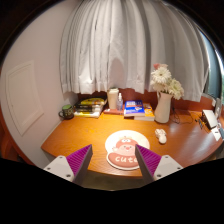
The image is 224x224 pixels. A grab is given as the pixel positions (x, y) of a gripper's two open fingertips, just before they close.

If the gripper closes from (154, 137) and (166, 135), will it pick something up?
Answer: Yes

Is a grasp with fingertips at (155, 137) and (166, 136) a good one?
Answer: Yes

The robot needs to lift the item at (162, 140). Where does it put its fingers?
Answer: [[154, 136], [166, 137]]

